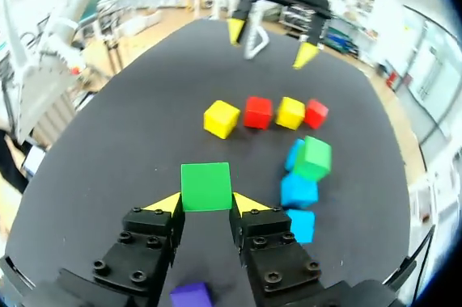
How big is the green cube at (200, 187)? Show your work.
Real size ~ 2.8 cm
Edges: (181, 188), (231, 186)
Size in the image = sqrt((231 - 181)**2 + (188 - 186)**2) = 50 px
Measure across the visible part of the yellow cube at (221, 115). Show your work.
Real size ~ 4.2 cm
Edges: (212, 133), (228, 103)
Size in the image = sqrt((228 - 212)**2 + (133 - 103)**2) = 34 px
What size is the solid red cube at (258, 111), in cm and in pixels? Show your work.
Real size ~ 4.1 cm
Edges: (255, 128), (261, 98)
Size in the image = sqrt((261 - 255)**2 + (128 - 98)**2) = 31 px
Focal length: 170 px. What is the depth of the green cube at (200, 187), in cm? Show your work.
Depth = focal length * real size / size in the image = 170 * 2.8 / 50 = 9.5 cm
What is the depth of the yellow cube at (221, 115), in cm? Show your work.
Depth = focal length * real size / size in the image = 170 * 4.2 / 34 = 21.0 cm
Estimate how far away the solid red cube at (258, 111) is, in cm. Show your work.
Depth = focal length * real size / size in the image = 170 * 4.1 / 31 = 22.5 cm
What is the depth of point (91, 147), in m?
0.192
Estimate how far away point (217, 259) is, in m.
0.129
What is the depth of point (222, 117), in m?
0.196
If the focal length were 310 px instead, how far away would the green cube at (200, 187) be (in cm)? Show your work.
Depth = focal length * real size / size in the image = 310 * 2.8 / 50 = 17.4 cm
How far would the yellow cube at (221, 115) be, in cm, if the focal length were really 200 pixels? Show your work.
Depth = focal length * real size / size in the image = 200 * 4.2 / 34 = 24.7 cm
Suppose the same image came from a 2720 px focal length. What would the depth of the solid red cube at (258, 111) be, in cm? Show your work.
Depth = focal length * real size / size in the image = 2720 * 4.1 / 31 = 359.7 cm
